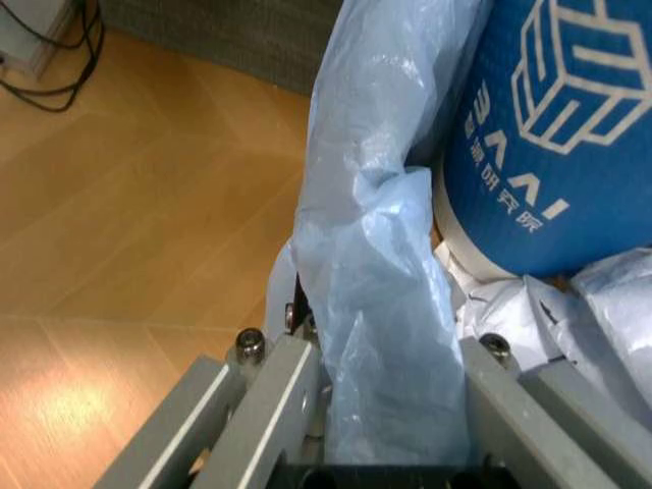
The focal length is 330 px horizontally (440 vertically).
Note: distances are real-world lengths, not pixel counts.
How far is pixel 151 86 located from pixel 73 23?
223 millimetres

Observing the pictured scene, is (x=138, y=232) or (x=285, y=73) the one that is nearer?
(x=138, y=232)

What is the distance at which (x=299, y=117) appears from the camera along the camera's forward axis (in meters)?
1.026

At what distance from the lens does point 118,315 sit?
0.736m

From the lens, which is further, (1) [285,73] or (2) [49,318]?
(1) [285,73]

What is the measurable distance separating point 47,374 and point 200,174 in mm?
464

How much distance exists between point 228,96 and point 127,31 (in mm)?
295

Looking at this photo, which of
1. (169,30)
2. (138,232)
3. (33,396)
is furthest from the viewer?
(169,30)

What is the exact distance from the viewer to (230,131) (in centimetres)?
94.7

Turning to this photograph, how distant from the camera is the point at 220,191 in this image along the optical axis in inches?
35.07

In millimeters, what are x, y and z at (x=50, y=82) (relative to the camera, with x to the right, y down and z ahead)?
(-687, -310, 816)

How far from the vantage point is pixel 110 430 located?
0.675 m

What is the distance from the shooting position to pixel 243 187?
3.001 feet

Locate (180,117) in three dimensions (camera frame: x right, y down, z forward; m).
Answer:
(-0.399, -0.268, 0.907)

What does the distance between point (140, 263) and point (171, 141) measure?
0.865 feet

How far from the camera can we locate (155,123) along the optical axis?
2.887 feet

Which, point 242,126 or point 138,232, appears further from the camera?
point 242,126

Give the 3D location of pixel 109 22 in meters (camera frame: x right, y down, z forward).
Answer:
(-0.589, -0.459, 0.891)

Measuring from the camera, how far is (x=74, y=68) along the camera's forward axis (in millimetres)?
844

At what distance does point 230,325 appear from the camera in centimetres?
80.8

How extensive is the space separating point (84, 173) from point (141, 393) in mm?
420

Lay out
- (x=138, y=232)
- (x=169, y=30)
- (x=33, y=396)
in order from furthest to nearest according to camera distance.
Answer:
(x=169, y=30)
(x=138, y=232)
(x=33, y=396)

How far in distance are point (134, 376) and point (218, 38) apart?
70.0cm
